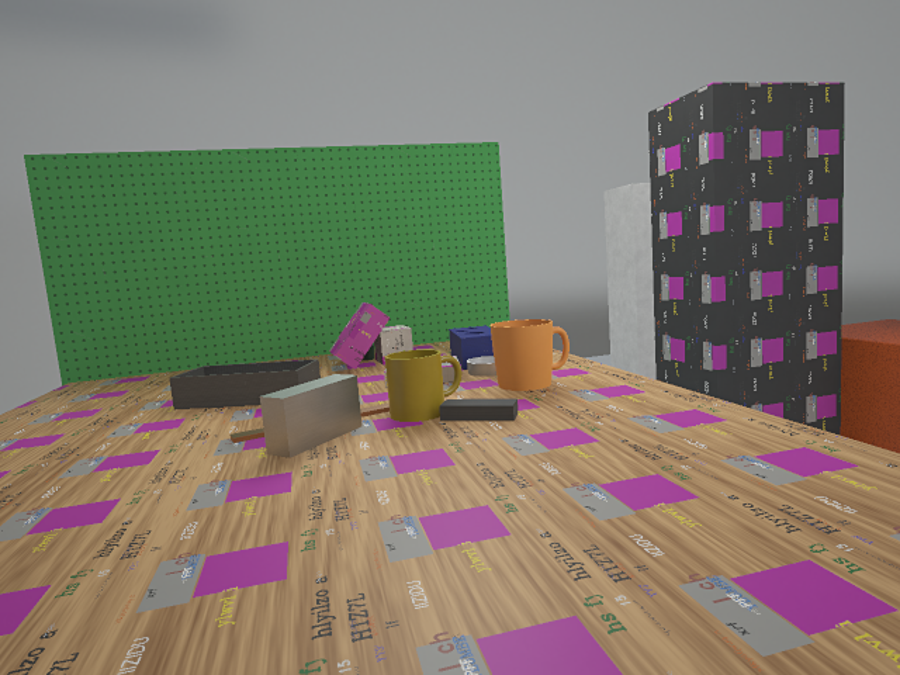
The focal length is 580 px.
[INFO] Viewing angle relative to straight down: 83°
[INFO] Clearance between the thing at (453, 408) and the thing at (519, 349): 12 centimetres
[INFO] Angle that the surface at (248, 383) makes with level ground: 90°
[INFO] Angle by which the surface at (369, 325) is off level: 90°
